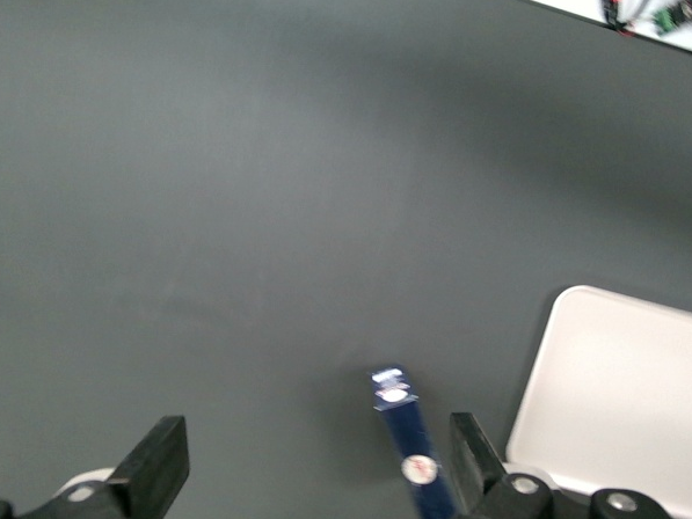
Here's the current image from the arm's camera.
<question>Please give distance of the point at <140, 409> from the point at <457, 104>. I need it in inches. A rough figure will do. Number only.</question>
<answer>22</answer>
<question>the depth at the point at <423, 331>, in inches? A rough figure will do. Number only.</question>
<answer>23</answer>
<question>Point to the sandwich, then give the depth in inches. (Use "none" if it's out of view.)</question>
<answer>none</answer>
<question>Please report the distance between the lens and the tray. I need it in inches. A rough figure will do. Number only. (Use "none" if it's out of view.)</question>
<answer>23</answer>
